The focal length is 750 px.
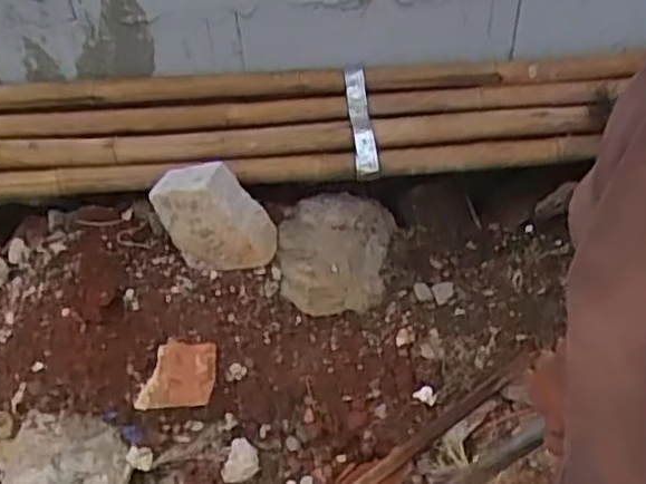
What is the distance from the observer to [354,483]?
135.0 centimetres

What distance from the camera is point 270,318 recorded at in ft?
4.888

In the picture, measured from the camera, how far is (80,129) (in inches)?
64.06

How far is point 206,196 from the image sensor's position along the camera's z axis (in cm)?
143.6

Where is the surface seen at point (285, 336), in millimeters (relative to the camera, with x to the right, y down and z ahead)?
(-74, 186, 1489)

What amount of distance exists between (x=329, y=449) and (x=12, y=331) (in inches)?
26.73

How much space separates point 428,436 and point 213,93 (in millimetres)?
824

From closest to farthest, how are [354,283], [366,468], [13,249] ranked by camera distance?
[366,468] < [354,283] < [13,249]

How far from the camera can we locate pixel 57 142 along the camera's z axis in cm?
162.2

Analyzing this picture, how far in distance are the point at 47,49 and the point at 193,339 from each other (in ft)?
2.306

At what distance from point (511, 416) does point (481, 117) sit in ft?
2.068

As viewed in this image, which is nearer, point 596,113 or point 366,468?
point 366,468

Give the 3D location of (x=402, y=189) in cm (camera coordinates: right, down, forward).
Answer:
(18.0, -12.0, 170.4)

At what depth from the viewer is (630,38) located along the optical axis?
1601 mm

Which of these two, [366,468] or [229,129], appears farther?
[229,129]

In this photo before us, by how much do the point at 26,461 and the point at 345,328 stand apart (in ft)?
2.205

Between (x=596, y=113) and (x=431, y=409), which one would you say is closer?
(x=431, y=409)

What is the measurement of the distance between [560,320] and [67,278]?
38.86 inches

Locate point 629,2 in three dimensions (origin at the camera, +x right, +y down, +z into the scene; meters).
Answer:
(0.657, -0.513, 1.583)

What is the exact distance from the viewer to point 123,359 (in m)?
1.452

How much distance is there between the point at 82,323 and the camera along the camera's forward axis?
1.448 m

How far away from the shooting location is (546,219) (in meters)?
1.686

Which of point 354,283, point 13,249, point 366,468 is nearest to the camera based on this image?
point 366,468
